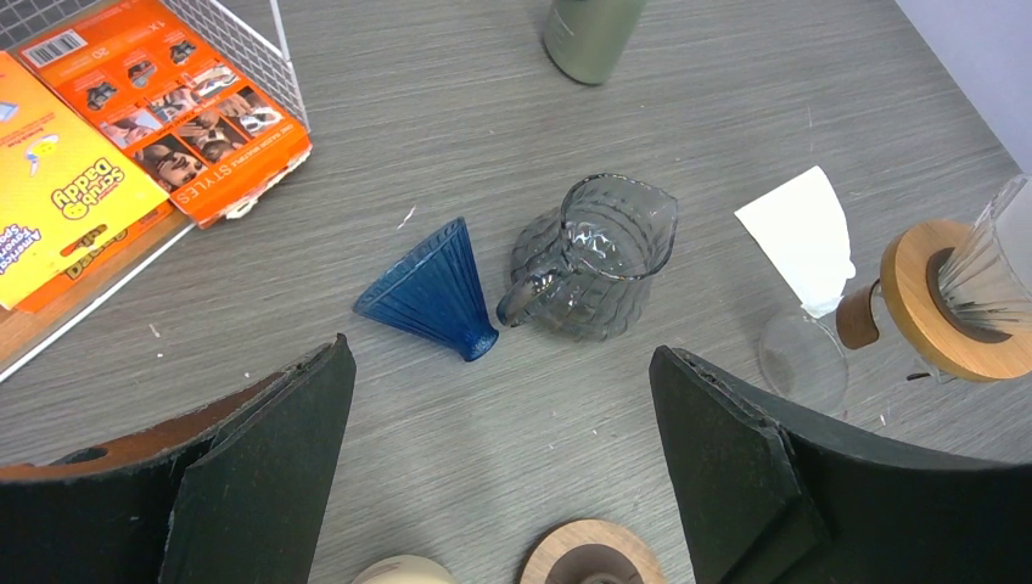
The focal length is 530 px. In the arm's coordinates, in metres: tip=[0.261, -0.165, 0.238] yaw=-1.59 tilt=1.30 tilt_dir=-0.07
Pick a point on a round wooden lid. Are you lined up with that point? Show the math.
Round wooden lid: at (976, 359)
Spot straight below the gripper: (443, 456)
Gap right in the image ≈ 0.280 m
Gap up in the image ≈ 0.040 m
Image right, in the arm's axes = (cos(yaw), sin(yaw)) = (cos(-1.59), sin(-1.59)) = (-0.019, -1.000)
Image up, in the arm's axes = (-sin(yaw), cos(yaw)) = (1.000, -0.019)
Move = gap right × image right + gap up × image up = 0.280 × (-0.019, -1.000) + 0.040 × (1.000, -0.019) = (0.035, -0.281) m
New position = tip + move = (0.261, -0.165) + (0.035, -0.281) = (0.296, -0.446) m
Distance to move = √(0.035² + (-0.281)²) = 0.283 m
Lined up (within 0.02 m)? 0.283 ≥ 0.02, so no
